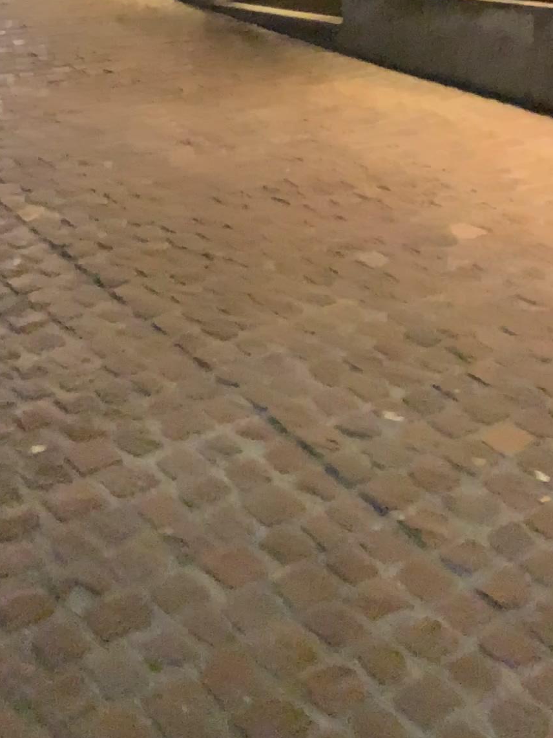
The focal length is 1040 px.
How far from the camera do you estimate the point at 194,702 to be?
5.41 ft

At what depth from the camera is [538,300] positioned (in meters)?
2.87

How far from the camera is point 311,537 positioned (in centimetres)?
201

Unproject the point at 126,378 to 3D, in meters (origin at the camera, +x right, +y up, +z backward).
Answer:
(-0.35, -0.02, -2.45)

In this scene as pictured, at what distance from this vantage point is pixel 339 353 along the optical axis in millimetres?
2587

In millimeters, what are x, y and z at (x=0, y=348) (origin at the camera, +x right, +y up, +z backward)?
(-671, 50, -2528)

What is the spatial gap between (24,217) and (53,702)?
192cm

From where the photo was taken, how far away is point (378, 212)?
338cm

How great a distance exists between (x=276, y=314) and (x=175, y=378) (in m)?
0.40

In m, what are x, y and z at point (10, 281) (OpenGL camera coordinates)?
(-0.73, 0.24, -2.85)

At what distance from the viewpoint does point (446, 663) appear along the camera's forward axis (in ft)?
5.75

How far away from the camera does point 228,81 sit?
15.1ft

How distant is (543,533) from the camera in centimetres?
205

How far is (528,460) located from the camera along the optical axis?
2245mm

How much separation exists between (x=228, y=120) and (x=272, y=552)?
257 centimetres

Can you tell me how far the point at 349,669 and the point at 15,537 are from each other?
66 cm
